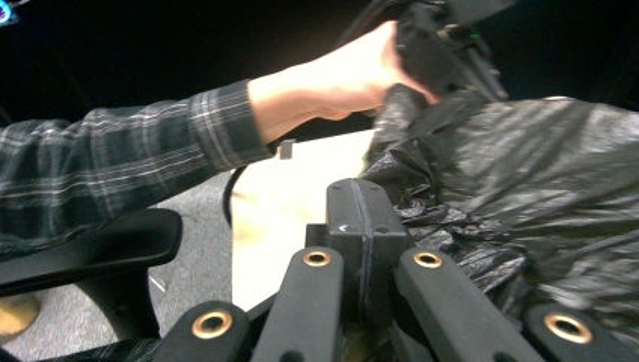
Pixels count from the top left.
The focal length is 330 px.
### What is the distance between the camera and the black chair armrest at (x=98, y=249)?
The estimated depth of the black chair armrest at (x=98, y=249) from the camera is 396 millimetres.

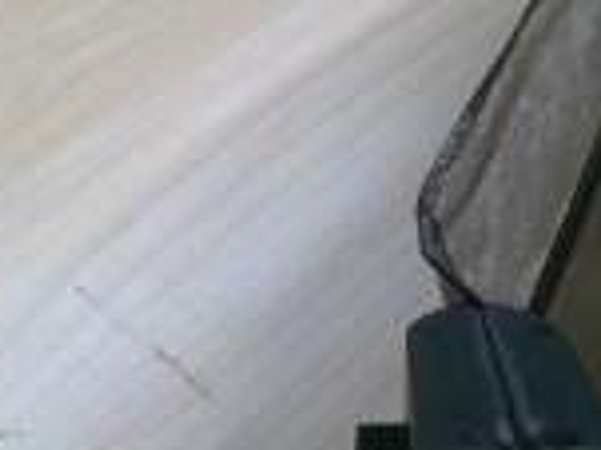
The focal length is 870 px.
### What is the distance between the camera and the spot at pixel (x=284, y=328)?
The estimated depth of the spot at pixel (x=284, y=328) from the camera is 219 millimetres.

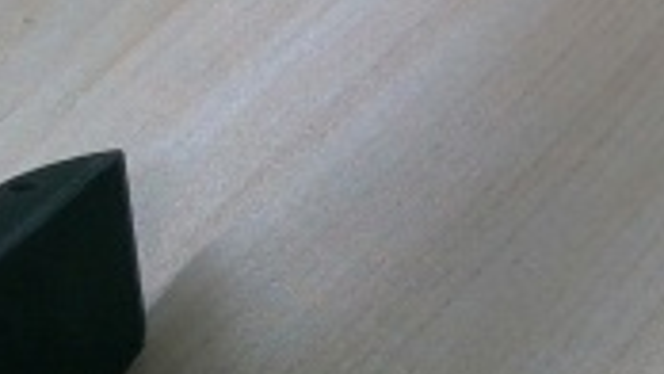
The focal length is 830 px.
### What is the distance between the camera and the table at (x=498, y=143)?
The estimated depth of the table at (x=498, y=143) from the camera is 106 millimetres.

